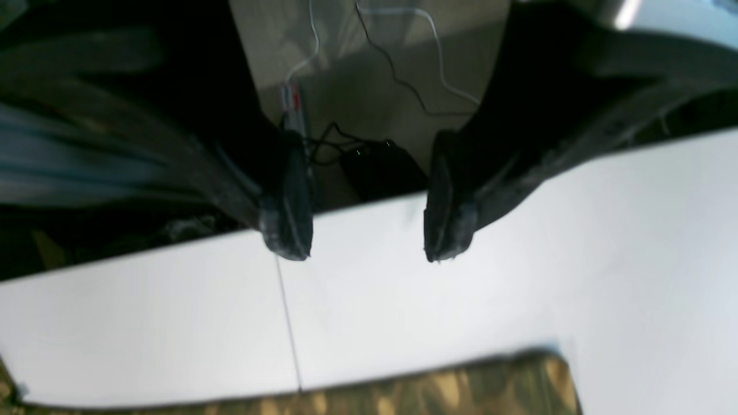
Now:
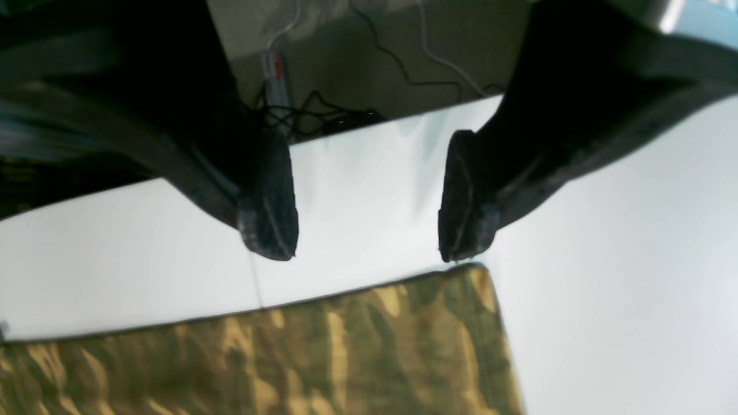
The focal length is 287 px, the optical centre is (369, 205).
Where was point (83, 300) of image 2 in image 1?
[109, 369]
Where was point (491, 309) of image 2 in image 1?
[571, 408]
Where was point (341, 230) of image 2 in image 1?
[389, 300]
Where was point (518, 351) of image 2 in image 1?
out of view
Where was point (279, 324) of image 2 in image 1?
[322, 408]
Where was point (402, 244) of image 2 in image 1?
[461, 320]
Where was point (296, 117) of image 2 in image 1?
[314, 147]
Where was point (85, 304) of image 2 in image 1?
[111, 374]
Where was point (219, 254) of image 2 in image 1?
[256, 323]
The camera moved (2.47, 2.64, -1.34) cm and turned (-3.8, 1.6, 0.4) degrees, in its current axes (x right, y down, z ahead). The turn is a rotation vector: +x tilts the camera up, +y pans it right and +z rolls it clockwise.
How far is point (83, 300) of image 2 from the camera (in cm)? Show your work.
In image 1: (109, 369)
Lens distortion: too large to triangulate
Depth by eye: about 20.5 cm
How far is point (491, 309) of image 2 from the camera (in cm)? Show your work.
In image 1: (571, 408)
Lens distortion: too large to triangulate
Depth by eye: about 17.5 cm
